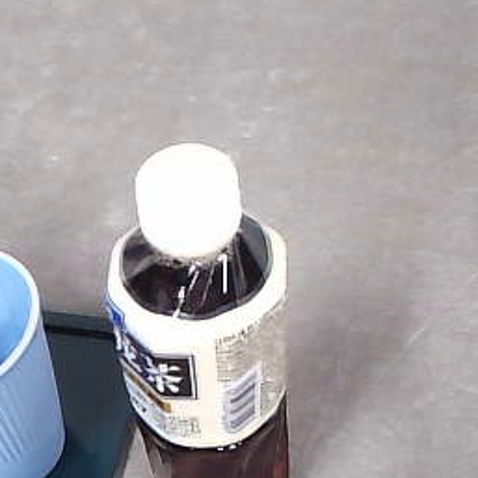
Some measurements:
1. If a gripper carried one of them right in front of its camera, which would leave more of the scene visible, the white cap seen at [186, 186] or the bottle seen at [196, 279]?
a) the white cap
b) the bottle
a) the white cap
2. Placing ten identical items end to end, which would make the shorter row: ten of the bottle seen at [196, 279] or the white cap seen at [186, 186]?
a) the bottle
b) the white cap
b) the white cap
